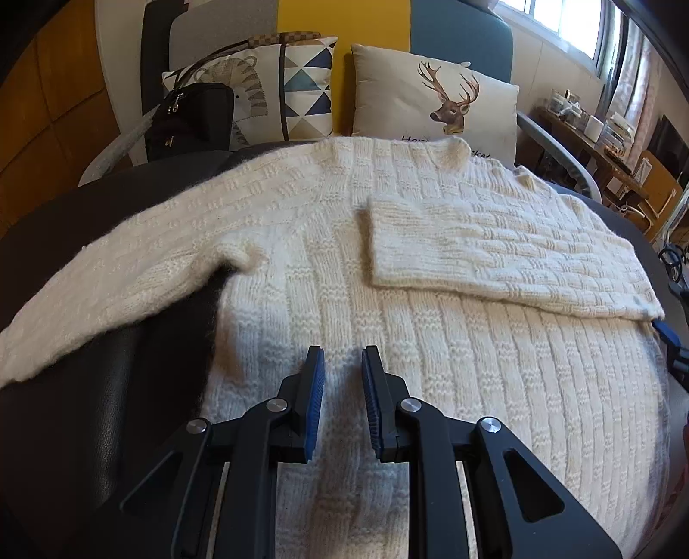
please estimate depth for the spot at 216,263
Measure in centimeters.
I'd estimate 13.5 cm.

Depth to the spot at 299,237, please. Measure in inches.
Approximately 6.5 in.

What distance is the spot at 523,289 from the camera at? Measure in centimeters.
I'd estimate 14.6 cm.

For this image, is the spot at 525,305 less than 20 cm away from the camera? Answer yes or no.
Yes.

